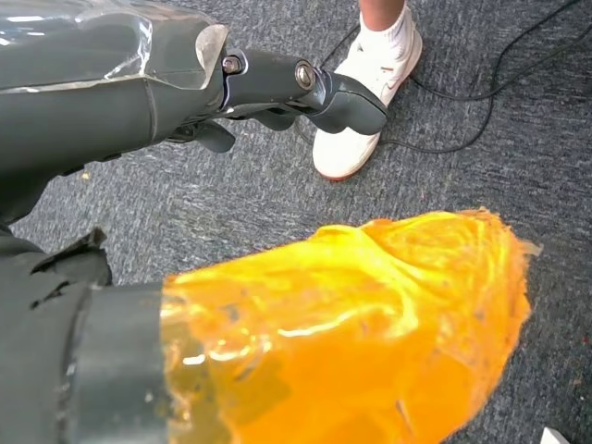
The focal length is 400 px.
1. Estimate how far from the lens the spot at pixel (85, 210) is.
83.3 cm.
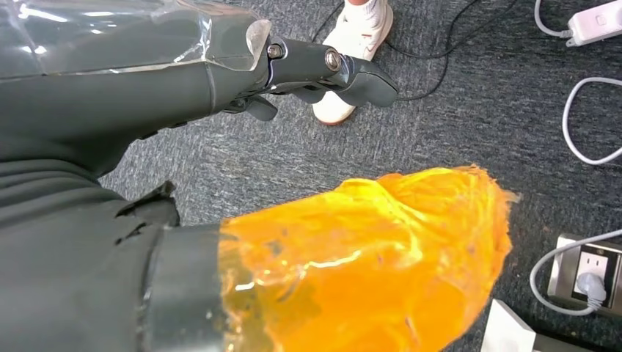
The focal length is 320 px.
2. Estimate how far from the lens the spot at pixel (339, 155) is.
67.8 cm.
